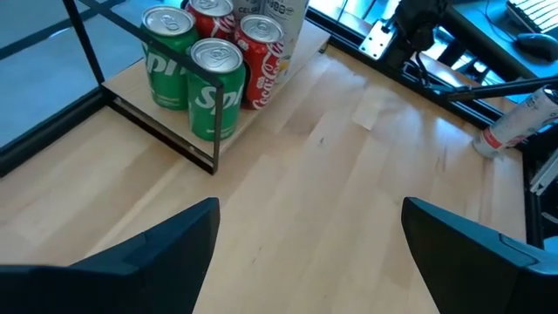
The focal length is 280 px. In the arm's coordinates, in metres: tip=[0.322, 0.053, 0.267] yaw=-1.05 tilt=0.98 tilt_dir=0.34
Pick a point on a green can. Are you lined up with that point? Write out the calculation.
Green can: at (167, 22)
Where the gripper would land if lowered straight down: (230, 307)
Gap right in the image ≈ -0.115 m
Gap up in the image ≈ 0.255 m
Image right, in the arm's axes = (cos(yaw), sin(yaw)) = (cos(-1.05), sin(-1.05)) = (0.498, -0.867)
Image up, in the arm's axes = (-sin(yaw), cos(yaw)) = (0.867, 0.498)
Move = gap right * image right + gap up * image up = -0.115 * (0.498, -0.867) + 0.255 * (0.867, 0.498) = (0.164, 0.227) m
Target = tip + move = (0.322, 0.053) + (0.164, 0.227) = (0.486, 0.280) m
Length of the move = sqrt(0.164^2 + 0.227^2) = 0.280 m
Lined up (within 0.02 m)? 0.280 >= 0.02, so no
